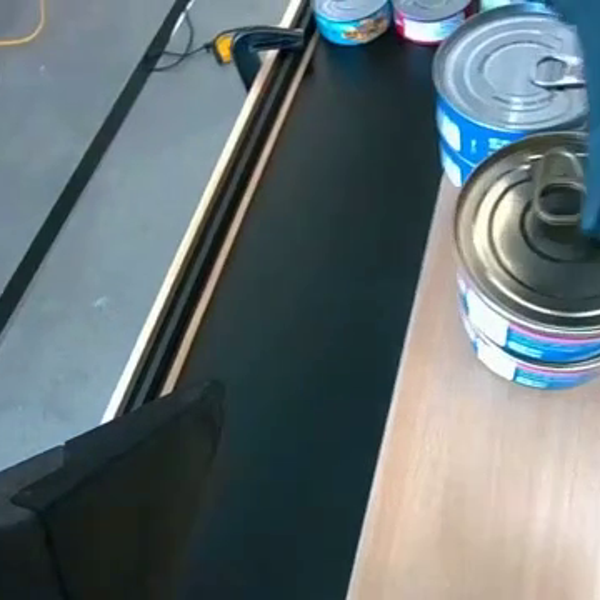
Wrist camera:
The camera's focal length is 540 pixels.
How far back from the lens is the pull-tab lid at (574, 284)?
19.3cm or so.
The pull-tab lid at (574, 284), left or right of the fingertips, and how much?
Roughly 5.8cm right for the pull-tab lid at (574, 284).
